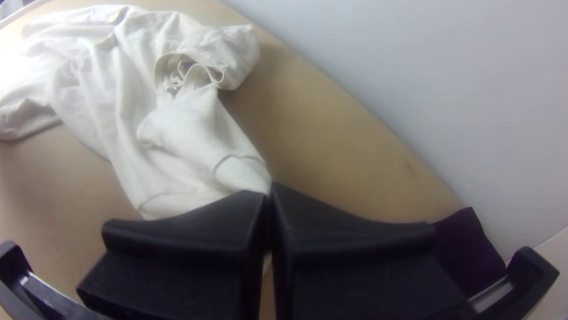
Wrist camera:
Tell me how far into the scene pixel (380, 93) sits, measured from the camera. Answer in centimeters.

47.6

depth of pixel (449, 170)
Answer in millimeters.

470

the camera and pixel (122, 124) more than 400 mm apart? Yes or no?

No

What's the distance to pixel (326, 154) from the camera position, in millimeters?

327

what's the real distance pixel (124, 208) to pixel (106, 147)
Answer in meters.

0.070

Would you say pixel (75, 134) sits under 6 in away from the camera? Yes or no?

No

